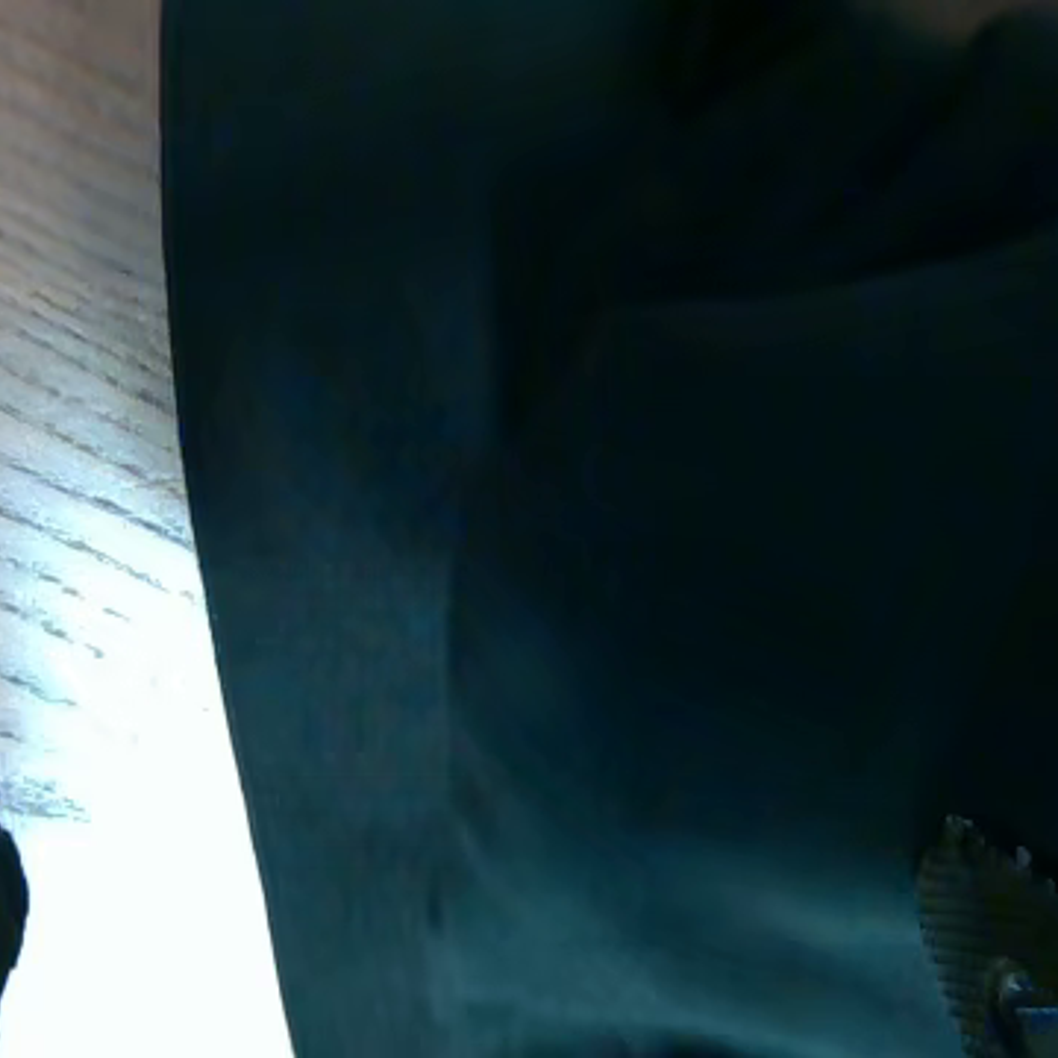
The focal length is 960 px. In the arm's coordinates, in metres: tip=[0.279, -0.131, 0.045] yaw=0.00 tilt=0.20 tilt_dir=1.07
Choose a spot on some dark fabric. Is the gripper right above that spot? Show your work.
Dark fabric: pixel (797, 445)
Spot straight below the gripper: (435, 660)
Gap right in the image ~ 0.050 m
Gap up in the image ~ 0.034 m
Image right, in the arm's axes = (cos(yaw), sin(yaw)) = (cos(0.00), sin(0.00)) = (1.000, 0.000)
Image up, in the arm's axes = (-sin(yaw), cos(yaw)) = (0.000, 1.000)
Move = gap right * image right + gap up * image up = 0.050 * (1.000, 0.000) + 0.034 * (0.000, 1.000) = (0.050, 0.034) m
Target = tip + move = (0.279, -0.131) + (0.050, 0.034) = (0.329, -0.097) m
Distance to move = sqrt(0.050**2 + 0.034**2) = 0.060 m
Lined up (within 0.02 m)? 0.060 >= 0.02, so no
